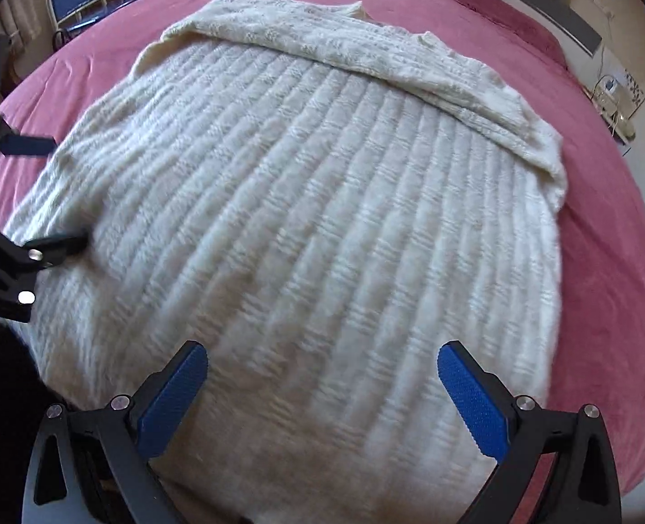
Between pixel <330, 496> and pixel <268, 153>, the one lying at greater depth is pixel <268, 153>.
Pixel <345, 292> appears at a camera distance of 15.5 centimetres.
Pixel <288, 138> has a depth from the camera of 19.1 centimetres.
Relative to the camera, pixel <151, 406> sits at a depth of 6.2 centimetres.
Pixel <415, 363> is at a depth of 14.4 centimetres.
Pixel <430, 94> appears at a camera distance of 23.4 centimetres.
The actual distance between pixel <288, 138> and pixel <268, 153> is close to 2.2 centimetres.
